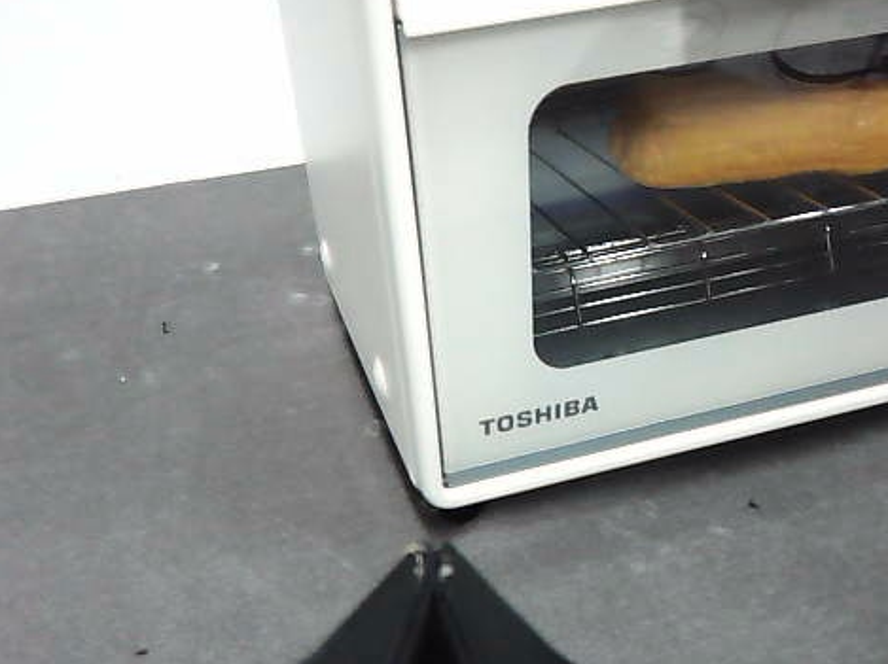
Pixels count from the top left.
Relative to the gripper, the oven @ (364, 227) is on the left.
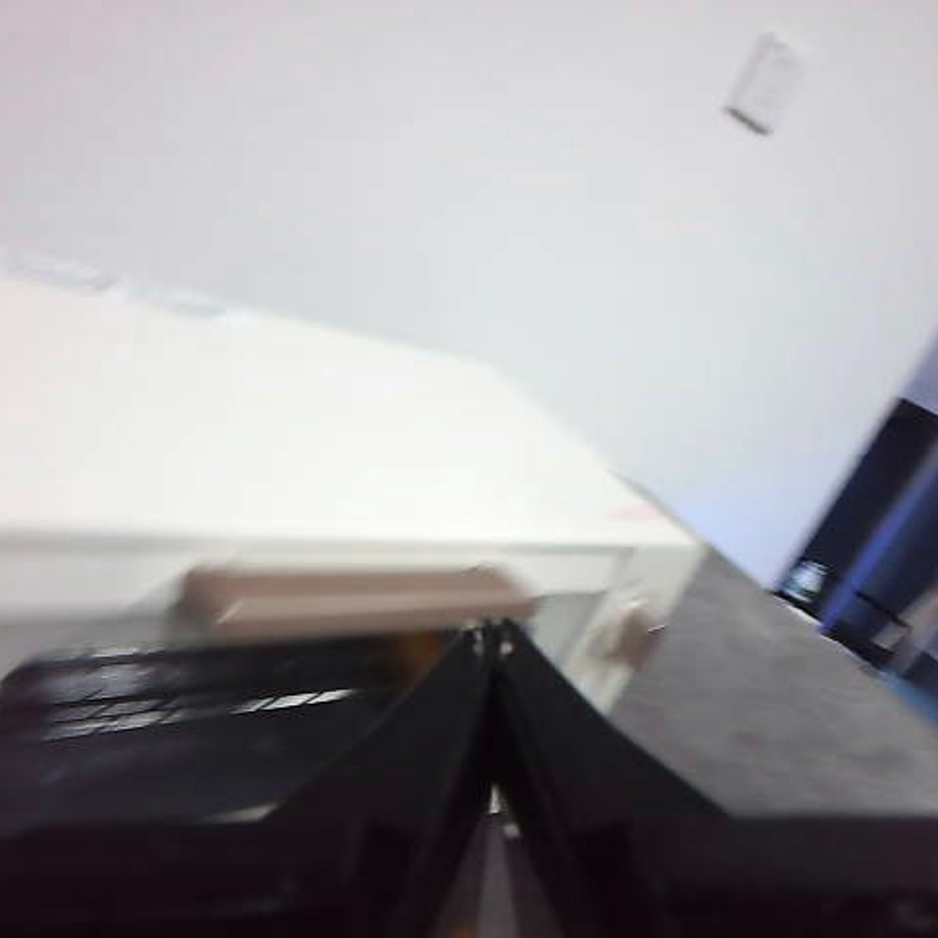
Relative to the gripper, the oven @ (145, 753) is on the left.
